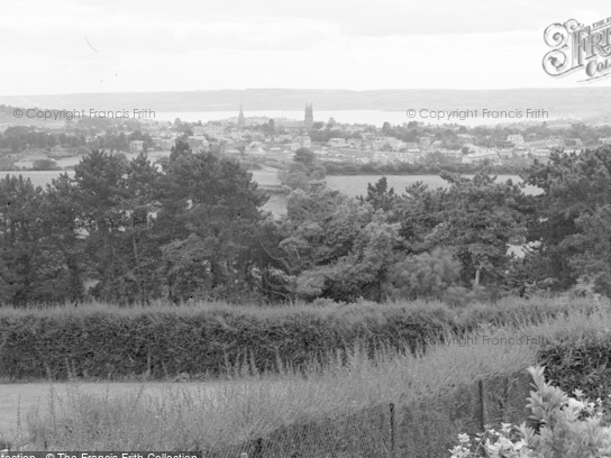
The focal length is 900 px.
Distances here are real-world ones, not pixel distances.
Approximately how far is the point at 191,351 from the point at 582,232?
1778 centimetres

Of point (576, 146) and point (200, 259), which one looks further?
point (576, 146)

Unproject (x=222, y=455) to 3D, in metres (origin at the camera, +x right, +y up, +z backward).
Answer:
(-0.67, -1.83, -7.30)

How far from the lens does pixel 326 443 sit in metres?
8.34

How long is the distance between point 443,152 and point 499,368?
141 ft

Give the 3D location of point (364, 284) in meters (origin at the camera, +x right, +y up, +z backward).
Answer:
(2.09, -1.97, -32.05)

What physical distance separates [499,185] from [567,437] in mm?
31217

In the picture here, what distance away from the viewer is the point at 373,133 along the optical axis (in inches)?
2560

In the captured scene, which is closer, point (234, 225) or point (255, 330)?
point (255, 330)

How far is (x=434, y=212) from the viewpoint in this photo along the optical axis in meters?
35.9

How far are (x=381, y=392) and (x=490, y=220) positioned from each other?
994 inches

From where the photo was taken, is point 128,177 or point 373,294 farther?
point 128,177

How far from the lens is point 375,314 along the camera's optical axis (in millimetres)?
19813

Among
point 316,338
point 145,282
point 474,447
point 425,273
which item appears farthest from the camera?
point 145,282

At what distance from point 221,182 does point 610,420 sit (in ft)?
92.1

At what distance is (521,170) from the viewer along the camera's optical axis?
37.7 metres

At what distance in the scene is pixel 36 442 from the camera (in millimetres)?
7412

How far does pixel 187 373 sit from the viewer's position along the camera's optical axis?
69.0ft

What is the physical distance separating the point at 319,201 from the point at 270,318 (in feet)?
46.5

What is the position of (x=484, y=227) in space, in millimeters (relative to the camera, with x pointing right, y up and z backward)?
(6759, 64, -34111)

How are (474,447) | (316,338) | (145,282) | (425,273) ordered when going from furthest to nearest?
(145,282)
(425,273)
(316,338)
(474,447)

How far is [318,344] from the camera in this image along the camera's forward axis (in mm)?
20205

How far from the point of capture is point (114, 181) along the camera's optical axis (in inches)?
1527
